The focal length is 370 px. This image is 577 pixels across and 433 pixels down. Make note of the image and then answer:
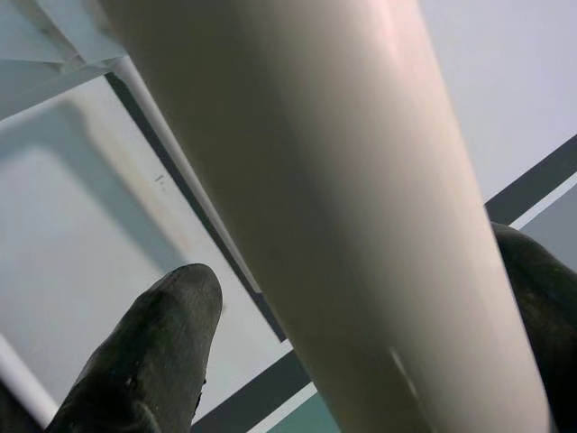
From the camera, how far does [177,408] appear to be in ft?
0.223

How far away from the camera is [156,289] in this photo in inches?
3.24

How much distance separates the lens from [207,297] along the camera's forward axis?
3.66 inches

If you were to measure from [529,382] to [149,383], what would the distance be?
0.207 feet

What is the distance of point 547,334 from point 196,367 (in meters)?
0.067

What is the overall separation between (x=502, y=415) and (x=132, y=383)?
60 millimetres

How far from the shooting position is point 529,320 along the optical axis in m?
0.064

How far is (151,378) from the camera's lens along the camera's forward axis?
0.062m

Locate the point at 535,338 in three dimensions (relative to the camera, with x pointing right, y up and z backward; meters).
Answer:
(0.043, -0.022, -0.063)

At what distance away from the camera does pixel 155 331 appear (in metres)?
0.067

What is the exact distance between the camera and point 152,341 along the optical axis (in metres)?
0.065

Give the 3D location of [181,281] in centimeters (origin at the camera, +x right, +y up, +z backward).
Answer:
(-2.6, -1.7, -8.7)

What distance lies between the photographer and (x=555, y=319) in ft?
0.202

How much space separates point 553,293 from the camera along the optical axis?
63 millimetres

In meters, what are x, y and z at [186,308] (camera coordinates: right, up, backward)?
(-0.022, -0.021, -0.078)
